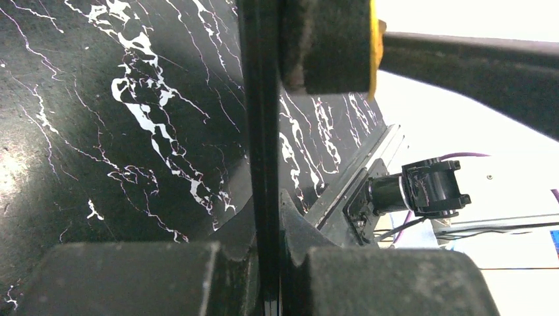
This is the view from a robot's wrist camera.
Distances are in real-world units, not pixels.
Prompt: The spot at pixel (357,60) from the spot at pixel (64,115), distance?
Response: approximately 21.5 cm

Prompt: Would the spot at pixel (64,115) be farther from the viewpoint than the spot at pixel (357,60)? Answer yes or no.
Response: yes

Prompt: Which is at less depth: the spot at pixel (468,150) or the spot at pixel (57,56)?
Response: the spot at pixel (57,56)

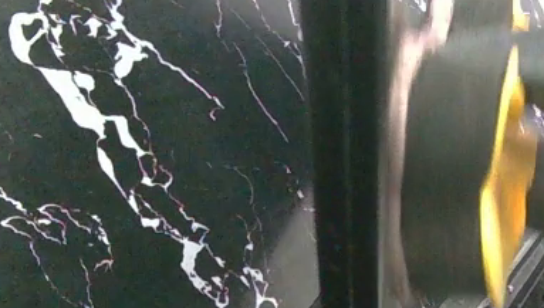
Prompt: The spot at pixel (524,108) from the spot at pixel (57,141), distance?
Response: approximately 18.4 cm

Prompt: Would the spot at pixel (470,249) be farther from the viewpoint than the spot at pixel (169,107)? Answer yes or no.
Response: no

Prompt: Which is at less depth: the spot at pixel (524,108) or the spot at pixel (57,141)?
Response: the spot at pixel (524,108)

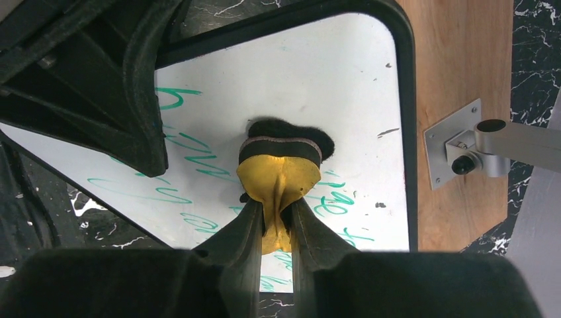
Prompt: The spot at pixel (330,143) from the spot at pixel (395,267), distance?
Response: approximately 9.7 cm

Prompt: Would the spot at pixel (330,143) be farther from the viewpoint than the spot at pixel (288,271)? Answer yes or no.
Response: no

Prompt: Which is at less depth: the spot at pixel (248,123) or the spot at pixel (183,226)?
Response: the spot at pixel (248,123)

